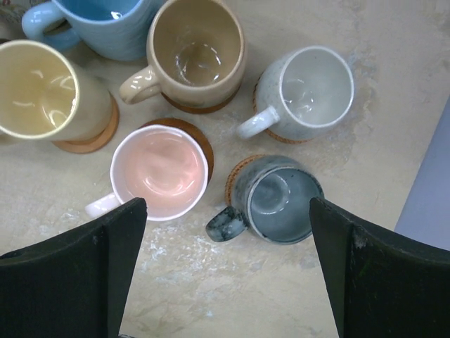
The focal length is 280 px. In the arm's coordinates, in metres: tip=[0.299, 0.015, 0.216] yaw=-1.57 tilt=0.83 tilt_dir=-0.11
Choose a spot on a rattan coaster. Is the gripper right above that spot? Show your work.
Rattan coaster: at (79, 147)
Going straight down, the gripper lands at: (211, 175)
Offset right in the picture ≈ -0.157 m
Offset up in the picture ≈ 0.035 m
Picture right, in the arm's axes = (cos(yaw), sin(yaw)) = (cos(-1.57), sin(-1.57)) = (0.001, -1.000)
Picture up, in the arm's axes = (-sin(yaw), cos(yaw)) = (1.000, 0.001)
Move = offset right × picture right + offset up × picture up = -0.157 × (0.001, -1.000) + 0.035 × (1.000, 0.001) = (0.035, 0.157) m
Target = tip + move = (0.299, 0.015) + (0.035, 0.157) = (0.334, 0.172) m
Length of the move = √(0.035² + 0.157²) = 0.161 m
Lined up (within 0.02 m)? 0.161 ≥ 0.02, so no
